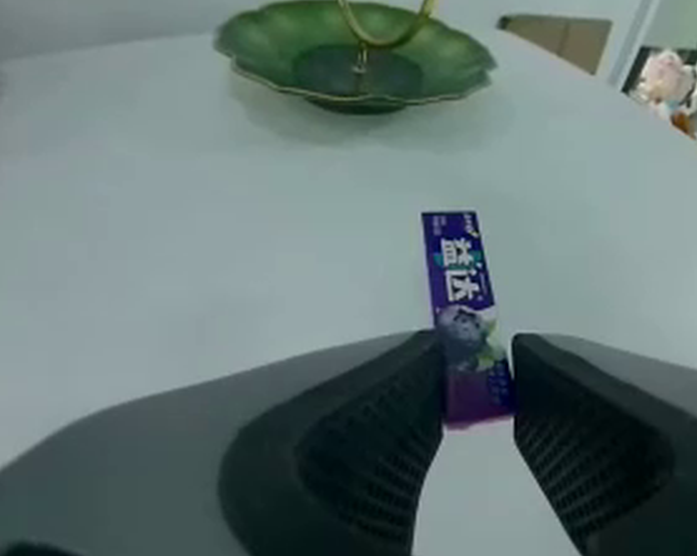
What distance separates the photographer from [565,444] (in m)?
0.081

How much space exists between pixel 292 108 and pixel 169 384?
0.222 metres

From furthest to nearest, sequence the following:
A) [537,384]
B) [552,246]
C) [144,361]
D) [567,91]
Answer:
[567,91]
[552,246]
[144,361]
[537,384]

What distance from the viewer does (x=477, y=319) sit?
0.121m

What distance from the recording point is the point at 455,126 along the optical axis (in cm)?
29.3

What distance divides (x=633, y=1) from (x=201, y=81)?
57.55 inches

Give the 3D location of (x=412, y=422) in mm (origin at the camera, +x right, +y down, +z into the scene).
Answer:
(14, 37, 99)

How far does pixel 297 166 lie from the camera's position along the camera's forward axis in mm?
255

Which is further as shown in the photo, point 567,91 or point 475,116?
point 567,91

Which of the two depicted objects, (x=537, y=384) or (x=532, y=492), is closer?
(x=537, y=384)

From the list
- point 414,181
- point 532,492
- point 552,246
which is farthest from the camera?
point 414,181

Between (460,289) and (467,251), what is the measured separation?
0.014 metres

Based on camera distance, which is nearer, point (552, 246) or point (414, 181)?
point (552, 246)

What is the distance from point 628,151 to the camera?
0.921 feet

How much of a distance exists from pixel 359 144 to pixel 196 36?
0.901ft

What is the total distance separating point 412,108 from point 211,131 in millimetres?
166

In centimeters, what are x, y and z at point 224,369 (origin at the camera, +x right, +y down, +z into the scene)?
(-5.3, 4.0, 17.6)

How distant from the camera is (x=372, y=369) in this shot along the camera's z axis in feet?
0.294

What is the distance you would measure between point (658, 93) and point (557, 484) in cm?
280.2

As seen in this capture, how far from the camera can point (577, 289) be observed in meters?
0.195

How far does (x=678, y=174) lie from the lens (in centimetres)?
26.1

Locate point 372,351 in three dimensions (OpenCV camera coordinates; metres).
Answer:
(0.006, 0.019, 0.100)

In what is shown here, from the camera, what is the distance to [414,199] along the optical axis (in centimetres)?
23.9
